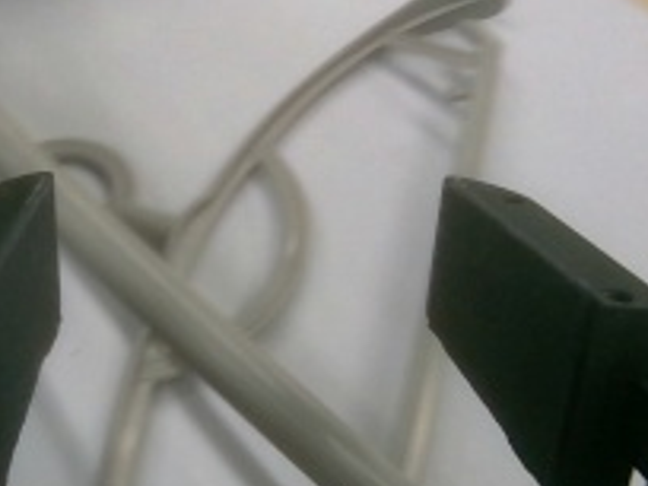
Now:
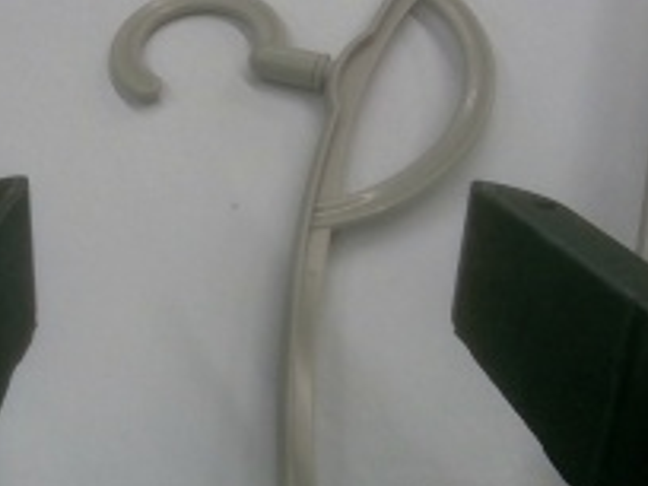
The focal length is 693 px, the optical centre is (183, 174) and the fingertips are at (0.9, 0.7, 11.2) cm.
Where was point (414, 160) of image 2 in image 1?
[238, 311]
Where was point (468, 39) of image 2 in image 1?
[293, 201]
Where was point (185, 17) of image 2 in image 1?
[56, 165]
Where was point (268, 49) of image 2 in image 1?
[121, 203]
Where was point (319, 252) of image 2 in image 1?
[141, 403]
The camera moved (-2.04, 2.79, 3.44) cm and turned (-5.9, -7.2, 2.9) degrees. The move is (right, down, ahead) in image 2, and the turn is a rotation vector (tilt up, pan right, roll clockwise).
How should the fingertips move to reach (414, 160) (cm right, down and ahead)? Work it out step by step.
Match in image 1: (238, 311)
Lens distortion: small
Without the rotation = (238, 311) rotated by (5.9, 7.2, -2.9) degrees = (331, 235)
Disparity in x = 331 - 414 = -83 px
Pixels from centre = 331 - 183 = 148 px
Depth = (focal length × move right - pixels from centre × move ahead) / disparity = (693 × (-2.04) - 148 × 3.44) / (-83) = (-1413.72 - 509.12) / (-83) = -1922.84 / (-83) = 23.2 cm
Right of the camera = (x - centre x) × depth / focal length = (414 - 183) × 23.2 / 693 = 7.7 cm
Down from the camera = (y - centre y) × depth / focal length = (160 - 174) × 23.2 / 693 = -0.5 cm
Offset = (right, down, depth) - fingertips = (7.7, -0.5, 23.2) - (0.9, 0.7, 11.2) = (6.8, -1.2, 12.0) cm
Between the fingers? no
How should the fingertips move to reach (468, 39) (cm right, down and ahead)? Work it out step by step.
Match in image 1: (293, 201)
Lens distortion: small
Without the rotation = (293, 201) rotated by (5.9, 7.2, -2.9) degrees = (384, 121)
Disparity in x = 384 - 468 = -84 px
Pixels from centre = 384 - 183 = 201 px
Depth = (focal length × move right - pixels from centre × move ahead) / disparity = (693 × (-2.04) - 201 × 3.44) / (-84) = (-1413.72 - 691.44) / (-84) = -2105.16 / (-84) = 25.1 cm
Right of the camera = (x - centre x) × depth / focal length = (468 - 183) × 25.1 / 693 = 10.3 cm
Down from the camera = (y - centre y) × depth / focal length = (39 - 174) × 25.1 / 693 = -4.9 cm
Offset = (right, down, depth) - fingertips = (10.3, -4.9, 25.1) - (0.9, 0.7, 11.2) = (9.4, -5.6, 13.9) cm
Between the fingers? no
